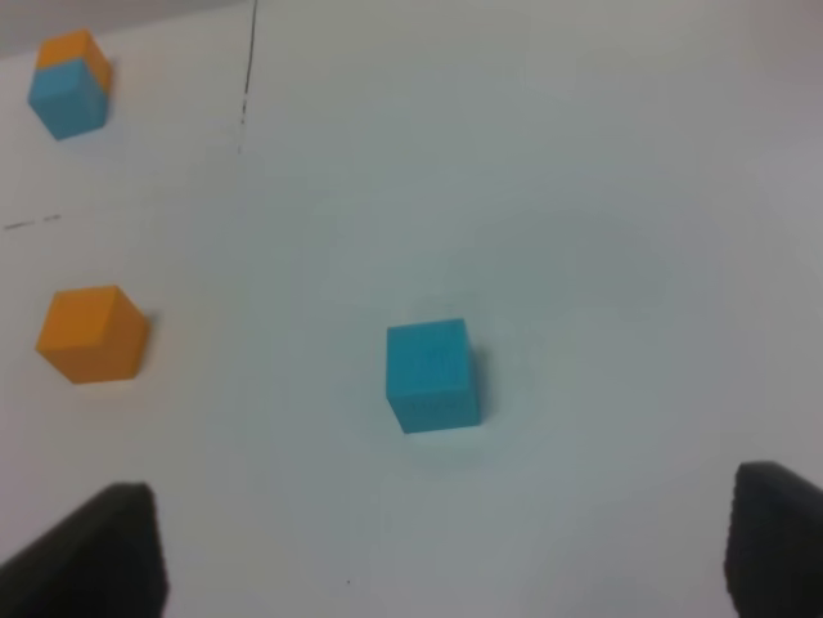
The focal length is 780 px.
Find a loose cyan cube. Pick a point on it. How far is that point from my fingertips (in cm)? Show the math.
Where the fingertips would meet: pixel (430, 505), depth: about 12.0 cm
Loose cyan cube: pixel (434, 374), depth: about 37.2 cm
Forward = object depth - fingertip depth = 37.2 - 12.0 = 25.2 cm
Right of the fingertips: about 0.7 cm
Down from the fingertips: about 0.1 cm
Total distance = sqrt(forward^2 + right^2 + down^2) = sqrt(25.2^2 + 0.7^2 + 0.1^2) = 25.2 cm
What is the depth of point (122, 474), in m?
0.416
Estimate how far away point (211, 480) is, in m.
0.405
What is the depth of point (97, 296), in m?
0.447
